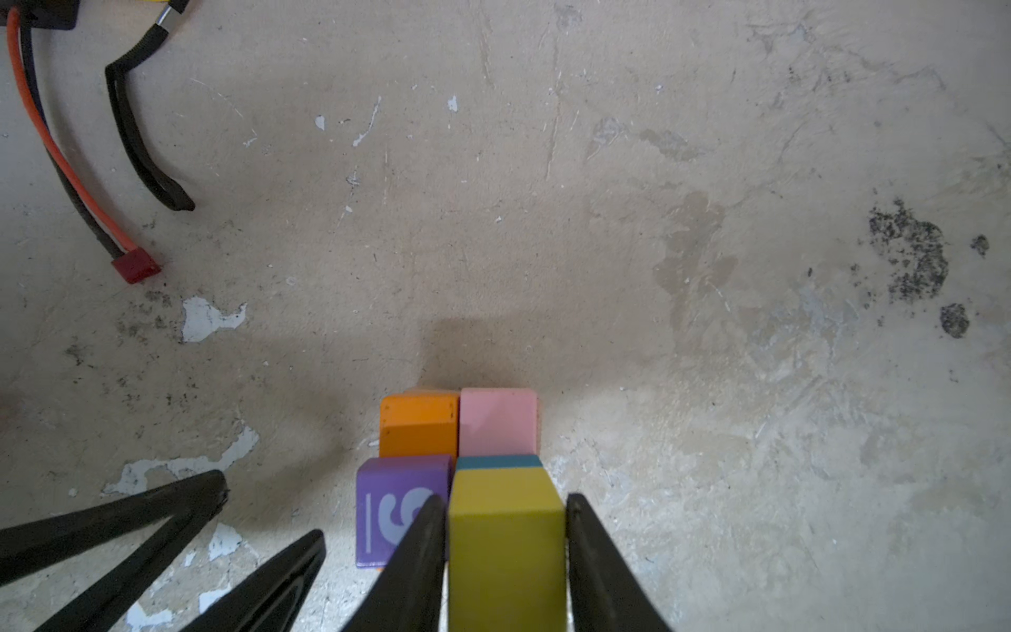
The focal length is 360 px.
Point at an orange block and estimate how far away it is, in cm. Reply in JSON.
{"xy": [419, 413], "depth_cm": 13.4}
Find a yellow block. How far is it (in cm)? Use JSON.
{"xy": [507, 510], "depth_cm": 8.7}
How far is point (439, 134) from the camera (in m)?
0.195
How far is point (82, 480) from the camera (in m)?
0.163
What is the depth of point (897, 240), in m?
0.207
